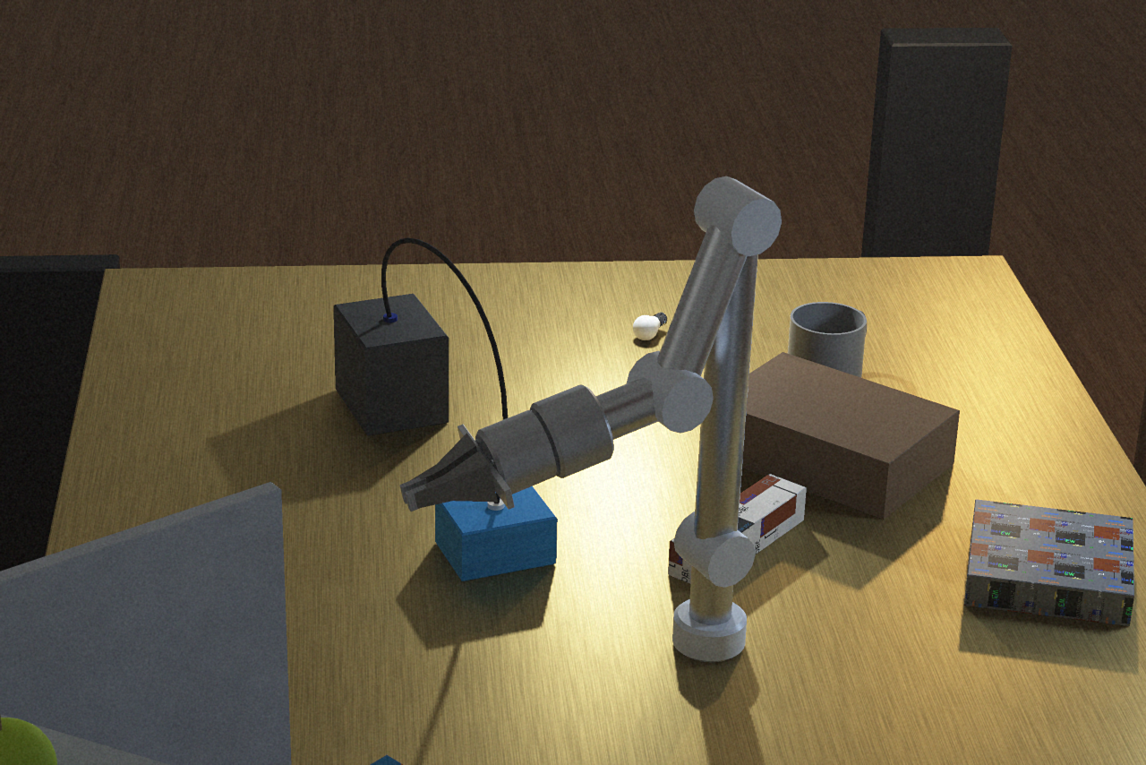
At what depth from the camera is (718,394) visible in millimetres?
2139

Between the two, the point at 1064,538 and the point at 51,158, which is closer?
the point at 1064,538

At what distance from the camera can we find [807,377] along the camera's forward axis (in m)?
2.645

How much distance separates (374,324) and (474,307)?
32.1 centimetres

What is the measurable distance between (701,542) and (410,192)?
334.6 cm

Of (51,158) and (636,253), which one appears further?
(51,158)

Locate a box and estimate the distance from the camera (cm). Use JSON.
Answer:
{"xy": [844, 434], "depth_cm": 252.6}

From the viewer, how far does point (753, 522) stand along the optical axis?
2410 mm

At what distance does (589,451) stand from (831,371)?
27.45 inches

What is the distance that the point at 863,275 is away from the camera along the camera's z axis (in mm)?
3064

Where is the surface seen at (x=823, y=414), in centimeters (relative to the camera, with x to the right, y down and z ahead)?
(27.2, 3.4, 256.7)

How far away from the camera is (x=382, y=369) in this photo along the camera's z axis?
8.558 feet

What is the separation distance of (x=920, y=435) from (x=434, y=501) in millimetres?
713

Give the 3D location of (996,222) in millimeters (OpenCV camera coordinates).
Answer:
(966, -364, 5389)

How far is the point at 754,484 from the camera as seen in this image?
2.481 metres

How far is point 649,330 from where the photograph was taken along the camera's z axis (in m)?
2.858

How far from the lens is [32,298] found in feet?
11.284

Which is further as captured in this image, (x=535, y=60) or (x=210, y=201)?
(x=535, y=60)
